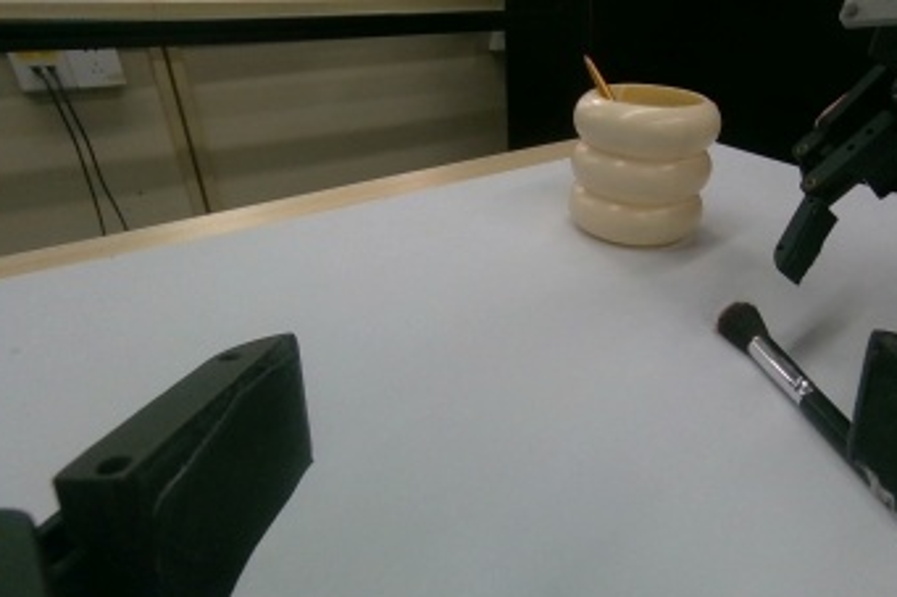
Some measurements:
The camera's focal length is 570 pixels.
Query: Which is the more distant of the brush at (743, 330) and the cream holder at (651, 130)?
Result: The cream holder.
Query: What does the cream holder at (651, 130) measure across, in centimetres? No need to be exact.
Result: 10 centimetres.
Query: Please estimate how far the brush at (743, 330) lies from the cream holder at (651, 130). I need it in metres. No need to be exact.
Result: 0.15 metres.
